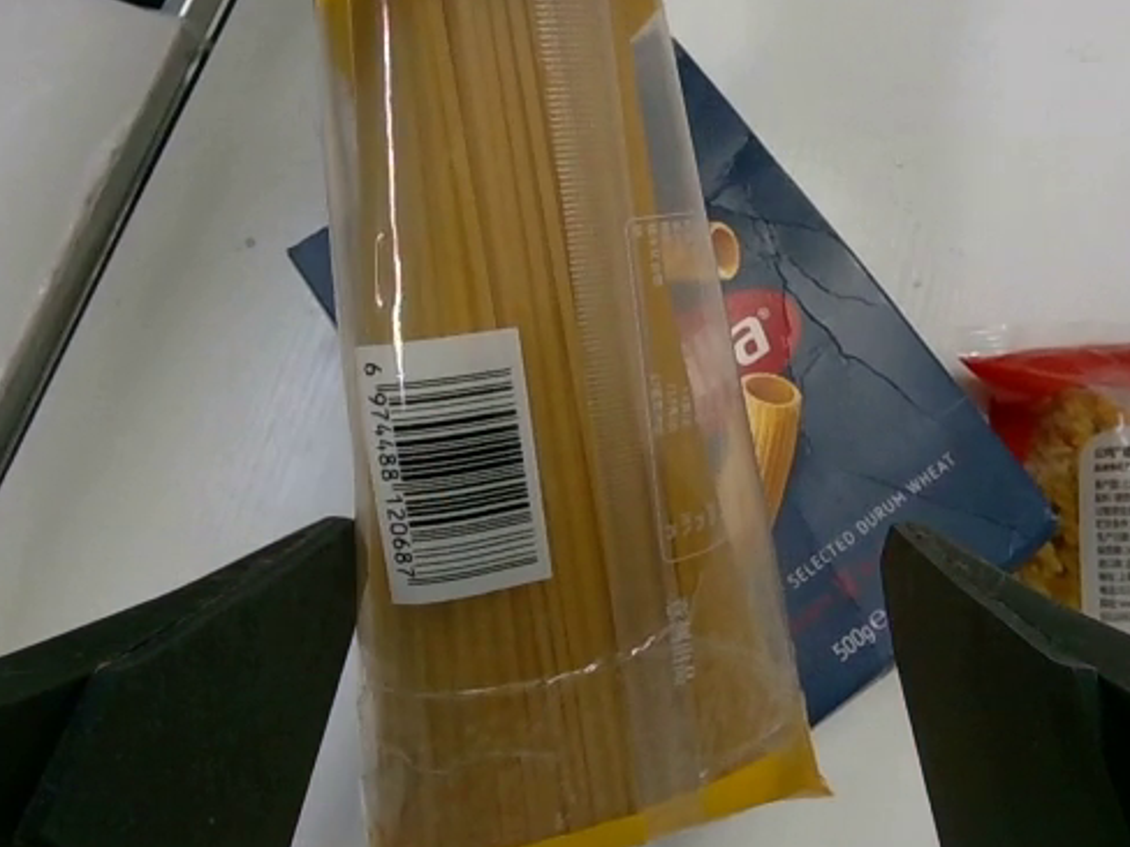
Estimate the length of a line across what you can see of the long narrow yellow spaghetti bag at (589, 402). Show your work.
Physical span ≈ 6.3 cm
Edge pixels: (352, 413), (743, 396)
Apparent span = sqrt((743 - 352)^2 + (413 - 396)^2) = 391 px
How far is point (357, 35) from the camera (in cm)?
12.1
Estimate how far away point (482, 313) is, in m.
0.124
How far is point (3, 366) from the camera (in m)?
0.316
